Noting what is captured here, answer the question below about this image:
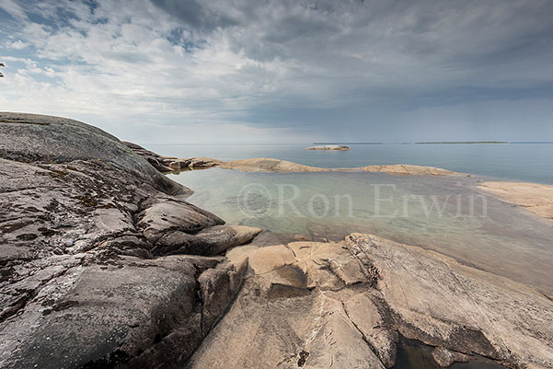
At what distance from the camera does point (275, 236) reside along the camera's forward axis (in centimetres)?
934

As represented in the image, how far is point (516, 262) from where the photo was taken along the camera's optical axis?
759 centimetres

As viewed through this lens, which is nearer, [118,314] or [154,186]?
[118,314]

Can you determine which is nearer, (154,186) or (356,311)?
(356,311)

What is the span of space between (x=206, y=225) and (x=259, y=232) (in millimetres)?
2577

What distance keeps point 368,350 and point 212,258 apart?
4083mm

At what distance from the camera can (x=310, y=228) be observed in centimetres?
1042

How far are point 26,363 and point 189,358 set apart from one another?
2048mm

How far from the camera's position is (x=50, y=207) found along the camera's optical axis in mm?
4426

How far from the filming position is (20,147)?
261 inches

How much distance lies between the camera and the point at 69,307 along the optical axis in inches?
111

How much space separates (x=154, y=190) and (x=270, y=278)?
6718 mm

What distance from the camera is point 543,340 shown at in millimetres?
4059

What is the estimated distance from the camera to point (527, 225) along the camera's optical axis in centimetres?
1098

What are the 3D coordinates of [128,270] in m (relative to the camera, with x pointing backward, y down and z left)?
(-3.81, 1.59, 2.75)

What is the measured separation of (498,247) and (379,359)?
28.0 ft

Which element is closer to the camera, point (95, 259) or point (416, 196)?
point (95, 259)

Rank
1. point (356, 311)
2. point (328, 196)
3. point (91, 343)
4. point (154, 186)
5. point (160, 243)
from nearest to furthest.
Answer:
point (91, 343)
point (356, 311)
point (160, 243)
point (154, 186)
point (328, 196)

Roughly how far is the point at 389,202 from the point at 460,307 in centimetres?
1131

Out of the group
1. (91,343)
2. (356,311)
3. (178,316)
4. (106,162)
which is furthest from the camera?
(106,162)

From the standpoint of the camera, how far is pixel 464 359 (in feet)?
12.7

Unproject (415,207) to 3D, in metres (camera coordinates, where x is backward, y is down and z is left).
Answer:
(-14.18, 1.55, -9.01)

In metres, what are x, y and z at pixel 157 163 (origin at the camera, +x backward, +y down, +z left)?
(-26.69, -2.61, 15.27)
